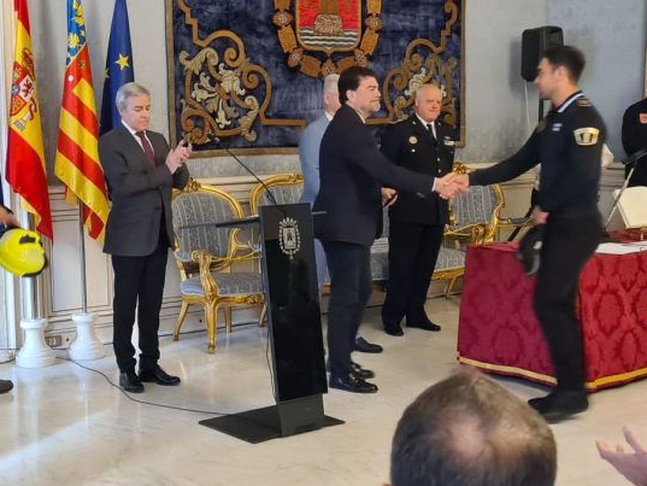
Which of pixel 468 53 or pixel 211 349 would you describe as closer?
pixel 211 349

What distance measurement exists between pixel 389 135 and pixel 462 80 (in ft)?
5.55

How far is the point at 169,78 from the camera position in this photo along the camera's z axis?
666 centimetres

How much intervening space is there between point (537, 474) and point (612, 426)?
3889 millimetres

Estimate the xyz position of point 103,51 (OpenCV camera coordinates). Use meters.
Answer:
(-1.37, -1.19, 6.31)

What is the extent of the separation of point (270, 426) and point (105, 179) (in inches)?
72.2

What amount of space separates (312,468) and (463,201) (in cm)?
415

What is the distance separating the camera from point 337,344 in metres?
5.33

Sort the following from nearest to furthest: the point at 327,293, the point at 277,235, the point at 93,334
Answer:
the point at 277,235, the point at 93,334, the point at 327,293

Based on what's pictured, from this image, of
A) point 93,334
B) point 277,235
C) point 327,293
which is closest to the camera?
point 277,235

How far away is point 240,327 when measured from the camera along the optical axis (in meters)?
7.05

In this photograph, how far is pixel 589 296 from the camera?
17.2 feet

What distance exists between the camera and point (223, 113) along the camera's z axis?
274 inches

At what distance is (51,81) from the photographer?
20.0 feet

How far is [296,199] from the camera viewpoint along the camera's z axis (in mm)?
7042

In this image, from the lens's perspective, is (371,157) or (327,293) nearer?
(371,157)

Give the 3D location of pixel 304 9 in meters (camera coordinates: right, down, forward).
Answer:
(-0.14, -1.64, 7.27)

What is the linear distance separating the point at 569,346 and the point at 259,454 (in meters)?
1.62

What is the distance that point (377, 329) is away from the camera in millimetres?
7049

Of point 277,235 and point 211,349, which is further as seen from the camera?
point 211,349

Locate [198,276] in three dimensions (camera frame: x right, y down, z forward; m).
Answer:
(-0.81, 0.22, 6.60)

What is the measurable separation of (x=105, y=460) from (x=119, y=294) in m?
1.24

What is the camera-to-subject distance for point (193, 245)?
647 centimetres
